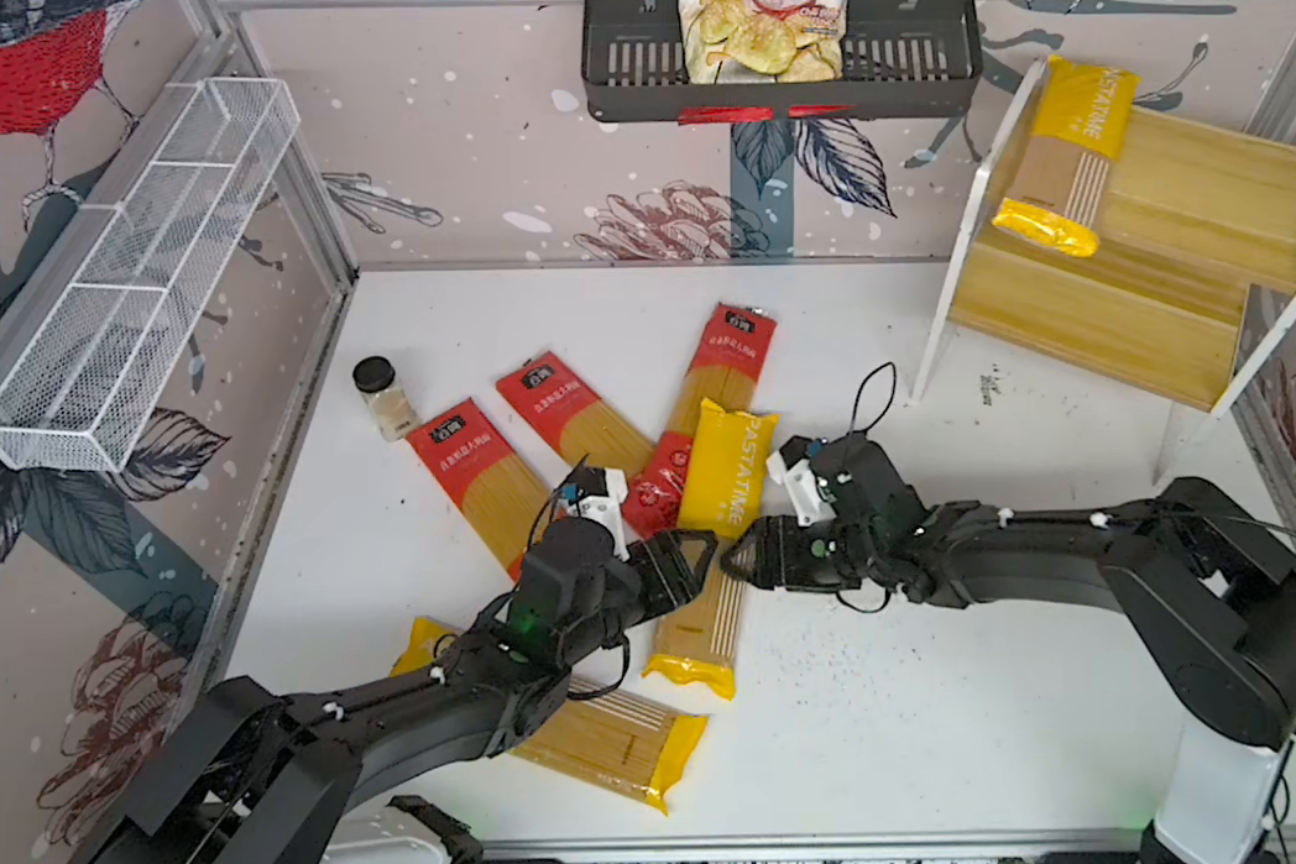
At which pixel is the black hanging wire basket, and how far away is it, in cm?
(912, 51), 96.2 cm
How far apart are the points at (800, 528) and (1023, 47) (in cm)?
62.2
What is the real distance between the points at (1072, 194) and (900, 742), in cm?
52.8
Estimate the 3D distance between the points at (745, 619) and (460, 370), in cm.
48.5
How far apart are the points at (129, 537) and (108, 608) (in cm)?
6.5
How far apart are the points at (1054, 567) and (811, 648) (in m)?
0.364
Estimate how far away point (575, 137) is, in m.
1.133
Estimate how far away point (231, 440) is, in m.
1.021
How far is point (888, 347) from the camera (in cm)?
116.0
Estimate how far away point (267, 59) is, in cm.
103.2
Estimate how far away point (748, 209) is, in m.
1.225
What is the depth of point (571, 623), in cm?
68.6
